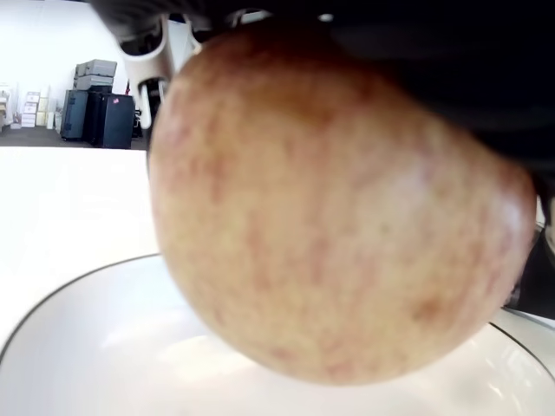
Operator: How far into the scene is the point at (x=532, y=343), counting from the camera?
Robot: 0.183 meters
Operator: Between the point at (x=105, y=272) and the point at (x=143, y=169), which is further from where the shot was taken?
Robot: the point at (x=143, y=169)
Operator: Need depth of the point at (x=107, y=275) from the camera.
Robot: 0.117 meters
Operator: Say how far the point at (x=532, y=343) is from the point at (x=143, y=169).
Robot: 0.491 meters
